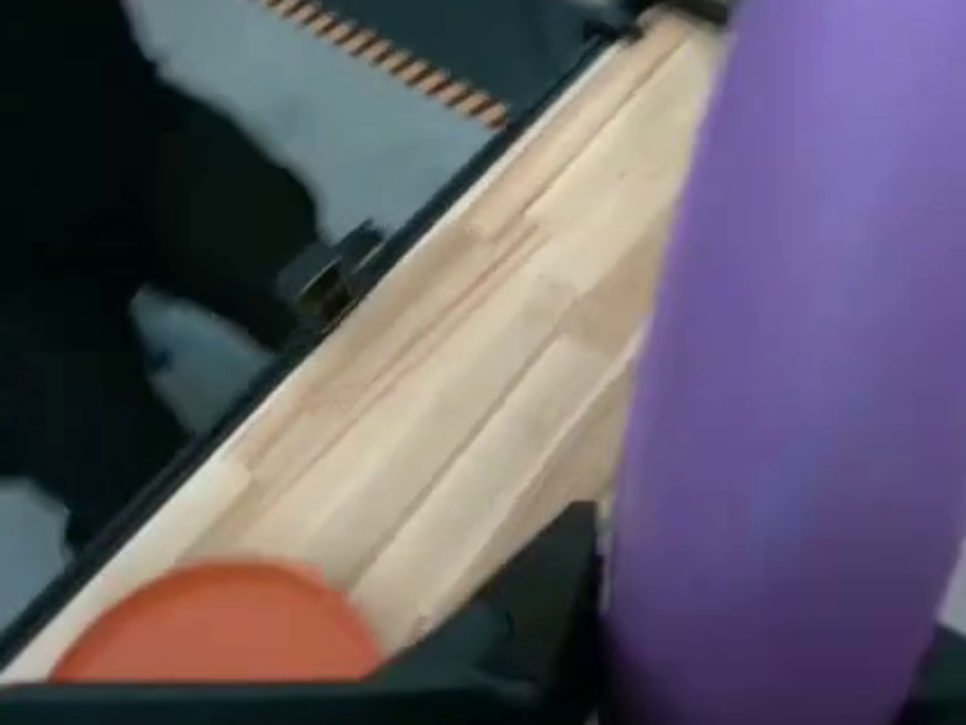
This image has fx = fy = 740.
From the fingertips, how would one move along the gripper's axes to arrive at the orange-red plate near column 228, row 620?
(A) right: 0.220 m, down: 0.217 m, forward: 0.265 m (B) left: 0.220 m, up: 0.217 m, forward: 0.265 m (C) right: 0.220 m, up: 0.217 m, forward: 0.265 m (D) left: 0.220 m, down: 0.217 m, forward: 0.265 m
(D) left: 0.220 m, down: 0.217 m, forward: 0.265 m
